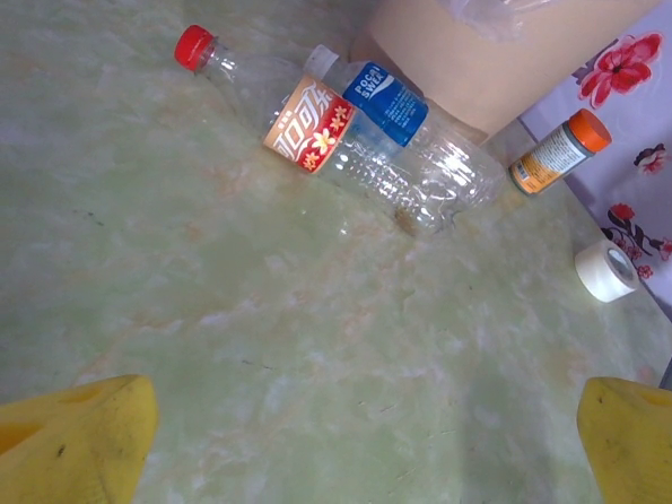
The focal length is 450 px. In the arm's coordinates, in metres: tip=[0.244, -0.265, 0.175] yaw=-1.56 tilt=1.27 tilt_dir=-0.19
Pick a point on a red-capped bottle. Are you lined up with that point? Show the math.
Red-capped bottle: at (278, 109)
Where the gripper would land, going straight down: (176, 489)
Error right in the picture ≈ -0.006 m (as if seen from straight overhead; perspective puts the point's pixel right of the landing spot)
Error up in the picture ≈ 0.231 m
Picture right, in the arm's axes = (cos(yaw), sin(yaw)) = (cos(-1.56), sin(-1.56)) = (0.011, -1.000)
Picture up, in the arm's axes = (-sin(yaw), cos(yaw)) = (1.000, 0.011)
Move = error right × picture right + error up × picture up = -0.006 × (0.011, -1.000) + 0.231 × (1.000, 0.011) = (0.231, 0.009) m
New position = tip + move = (0.244, -0.265) + (0.231, 0.009) = (0.475, -0.256) m
Distance to move = √(0.231² + 0.009²) = 0.231 m
Lined up (within 0.02 m)? 0.231 ≥ 0.02, so no
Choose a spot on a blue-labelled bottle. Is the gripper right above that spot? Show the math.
Blue-labelled bottle: at (396, 130)
Where the gripper would land, going straight down: (176, 489)
Error right in the picture ≈ 0.096 m
Error up in the picture ≈ 0.275 m
Picture right, in the arm's axes = (cos(yaw), sin(yaw)) = (cos(-1.56), sin(-1.56)) = (0.011, -1.000)
Picture up, in the arm's axes = (-sin(yaw), cos(yaw)) = (1.000, 0.011)
Move = error right × picture right + error up × picture up = 0.096 × (0.011, -1.000) + 0.275 × (1.000, 0.011) = (0.276, -0.093) m
New position = tip + move = (0.244, -0.265) + (0.276, -0.093) = (0.520, -0.358) m
Distance to move = √(0.276² + (-0.093)²) = 0.291 m
Lined up (within 0.02 m)? 0.291 ≥ 0.02, so no
